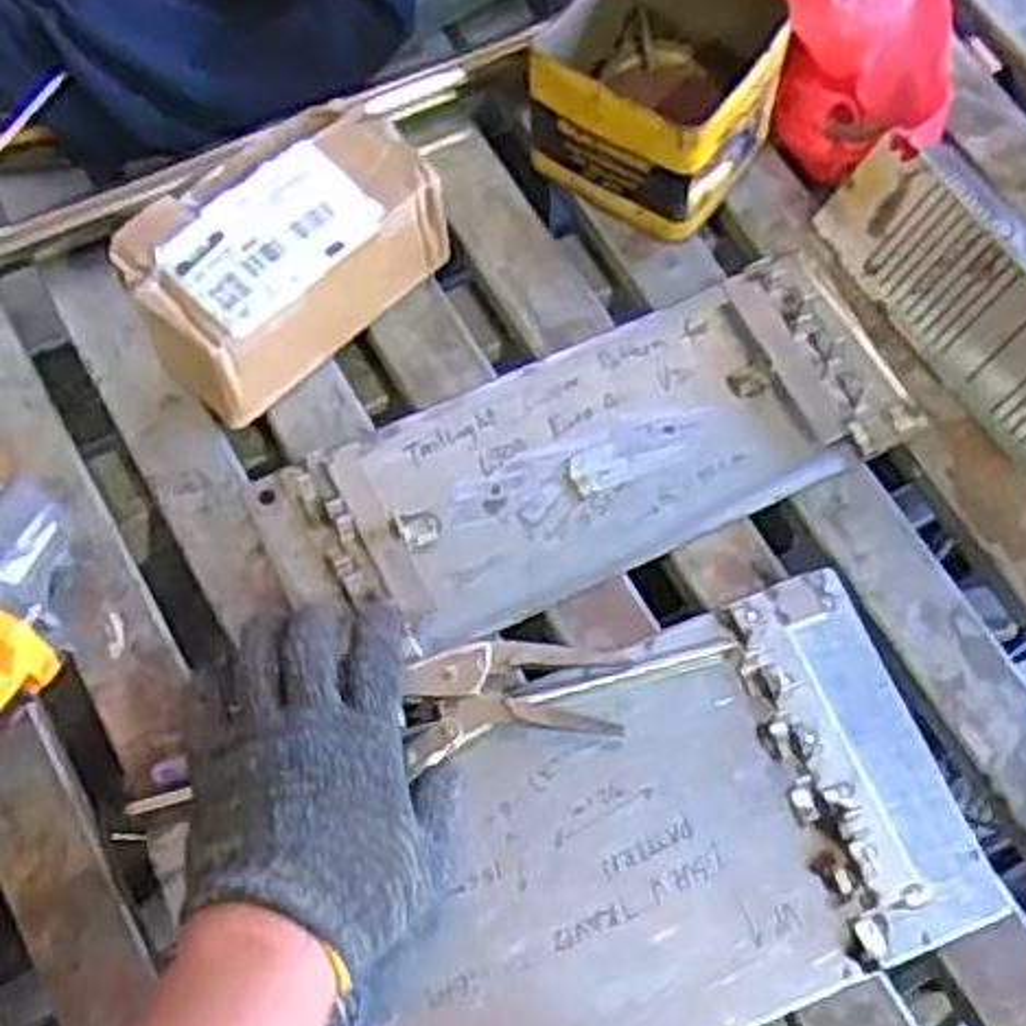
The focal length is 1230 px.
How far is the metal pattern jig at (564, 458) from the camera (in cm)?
67.8
